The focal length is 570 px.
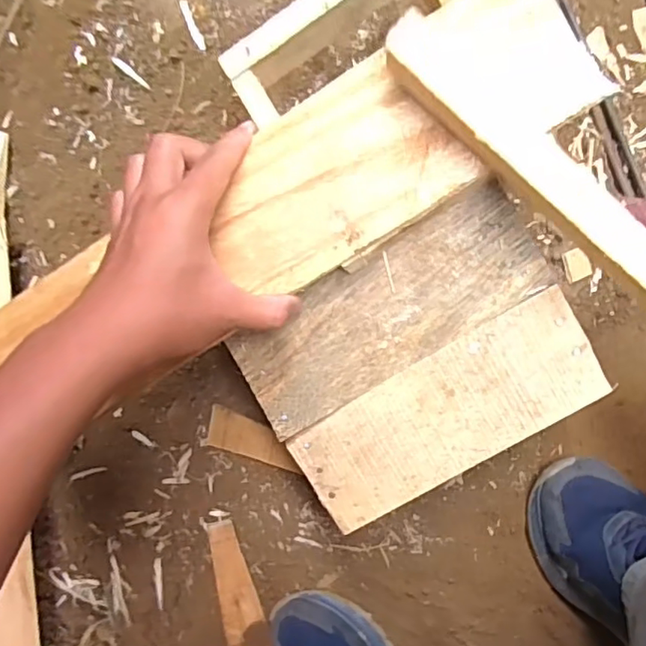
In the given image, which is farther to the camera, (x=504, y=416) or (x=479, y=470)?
(x=479, y=470)

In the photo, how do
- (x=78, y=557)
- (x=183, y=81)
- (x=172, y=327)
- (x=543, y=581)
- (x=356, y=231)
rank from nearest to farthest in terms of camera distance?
(x=172, y=327) < (x=356, y=231) < (x=543, y=581) < (x=183, y=81) < (x=78, y=557)

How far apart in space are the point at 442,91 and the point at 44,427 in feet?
0.90

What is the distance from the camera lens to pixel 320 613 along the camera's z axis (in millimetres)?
549

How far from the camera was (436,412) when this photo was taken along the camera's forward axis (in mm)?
413

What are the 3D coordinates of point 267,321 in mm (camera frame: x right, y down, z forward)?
(-32, 3, 383)

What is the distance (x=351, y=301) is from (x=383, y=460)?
0.12m

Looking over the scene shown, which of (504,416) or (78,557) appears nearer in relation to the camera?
(504,416)

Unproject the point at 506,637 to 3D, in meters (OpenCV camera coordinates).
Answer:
(0.172, 0.296, 0.473)

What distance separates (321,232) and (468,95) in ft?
0.39

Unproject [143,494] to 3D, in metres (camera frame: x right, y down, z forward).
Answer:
(-0.183, 0.186, 0.622)

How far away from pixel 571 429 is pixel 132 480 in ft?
1.48

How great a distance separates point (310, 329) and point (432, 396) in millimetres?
102

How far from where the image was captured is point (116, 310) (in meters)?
0.34

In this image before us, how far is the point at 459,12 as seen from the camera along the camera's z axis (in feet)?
1.20

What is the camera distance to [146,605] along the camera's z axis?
1.933 feet

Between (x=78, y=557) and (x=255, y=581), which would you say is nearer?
(x=255, y=581)

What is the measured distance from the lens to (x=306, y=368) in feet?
1.43

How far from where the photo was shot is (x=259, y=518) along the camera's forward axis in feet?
1.87

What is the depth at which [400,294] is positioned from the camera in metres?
0.42

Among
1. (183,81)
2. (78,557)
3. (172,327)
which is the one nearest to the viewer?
(172,327)

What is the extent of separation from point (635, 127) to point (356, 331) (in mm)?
337

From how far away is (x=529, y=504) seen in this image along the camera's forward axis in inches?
17.97
